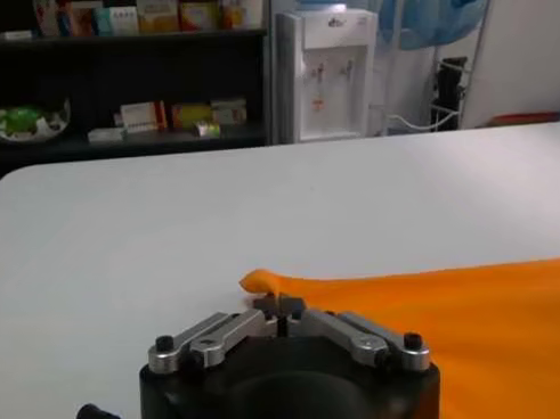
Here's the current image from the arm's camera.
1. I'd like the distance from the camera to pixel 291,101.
1.39 meters
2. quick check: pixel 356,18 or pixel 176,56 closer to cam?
Pixel 356,18
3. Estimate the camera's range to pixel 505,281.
0.26 meters
